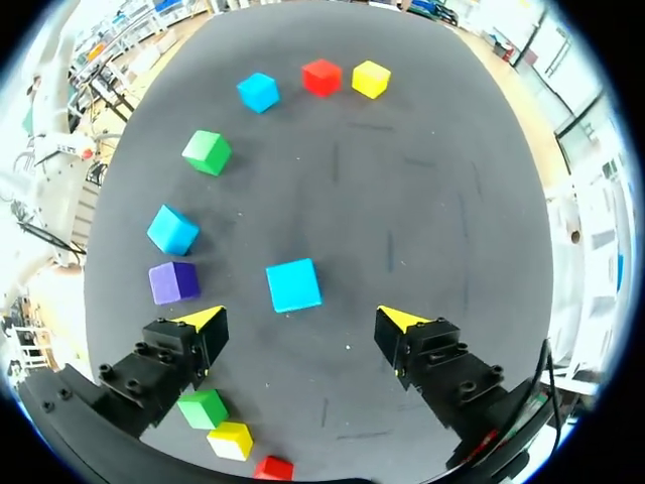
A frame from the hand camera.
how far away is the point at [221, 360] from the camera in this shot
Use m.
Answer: roughly 0.149 m
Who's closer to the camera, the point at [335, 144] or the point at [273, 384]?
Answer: the point at [273, 384]
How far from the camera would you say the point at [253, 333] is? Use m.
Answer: roughly 0.153 m
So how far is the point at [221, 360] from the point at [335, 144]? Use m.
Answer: roughly 0.218 m
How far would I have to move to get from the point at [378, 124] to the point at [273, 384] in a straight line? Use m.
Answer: roughly 0.259 m
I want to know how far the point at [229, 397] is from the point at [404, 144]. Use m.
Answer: roughly 0.290 m
